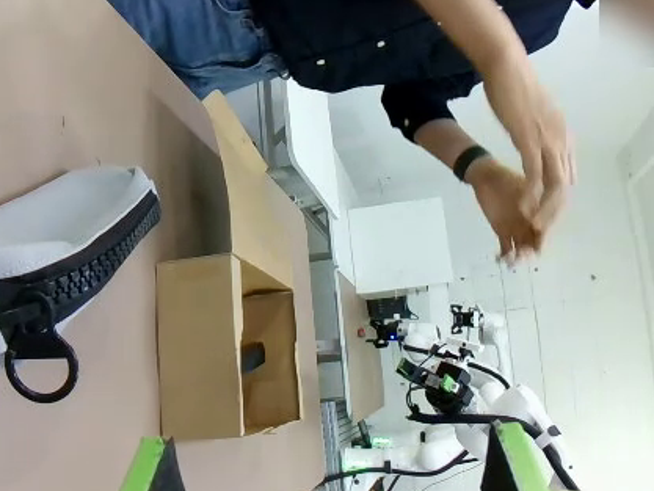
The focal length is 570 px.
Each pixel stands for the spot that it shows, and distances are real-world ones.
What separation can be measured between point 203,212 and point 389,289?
1.81 m

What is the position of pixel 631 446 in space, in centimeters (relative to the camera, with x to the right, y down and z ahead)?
(192.8, 122.9, 305.7)

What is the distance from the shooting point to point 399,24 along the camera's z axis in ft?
2.33

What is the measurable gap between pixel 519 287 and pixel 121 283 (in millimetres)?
3190

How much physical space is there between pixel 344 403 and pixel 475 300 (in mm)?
1546

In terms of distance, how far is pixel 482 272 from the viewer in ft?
11.24

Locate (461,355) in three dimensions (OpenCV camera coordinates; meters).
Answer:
(0.267, 0.214, 1.084)

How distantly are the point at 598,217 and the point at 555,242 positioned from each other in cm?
33.7

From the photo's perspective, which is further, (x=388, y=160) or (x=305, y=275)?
(x=388, y=160)

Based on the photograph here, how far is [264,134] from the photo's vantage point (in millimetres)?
1334

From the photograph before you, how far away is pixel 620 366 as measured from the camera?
10.376 ft

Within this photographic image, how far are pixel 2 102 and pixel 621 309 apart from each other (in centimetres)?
358.2

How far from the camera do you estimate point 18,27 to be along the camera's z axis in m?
0.38

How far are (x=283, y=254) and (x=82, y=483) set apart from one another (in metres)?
0.42

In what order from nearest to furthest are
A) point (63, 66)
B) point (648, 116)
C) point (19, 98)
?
point (19, 98) → point (63, 66) → point (648, 116)

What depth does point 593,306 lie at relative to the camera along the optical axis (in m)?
3.26

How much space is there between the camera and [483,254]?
11.282ft

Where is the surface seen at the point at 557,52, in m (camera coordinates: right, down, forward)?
(1.047, -0.873, 2.328)

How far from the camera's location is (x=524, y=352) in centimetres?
329.1

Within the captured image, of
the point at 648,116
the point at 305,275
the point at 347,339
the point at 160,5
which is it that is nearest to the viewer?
the point at 160,5

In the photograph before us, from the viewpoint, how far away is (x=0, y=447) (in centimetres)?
30.8

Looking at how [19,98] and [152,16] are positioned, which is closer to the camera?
[19,98]

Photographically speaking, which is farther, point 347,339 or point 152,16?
point 347,339
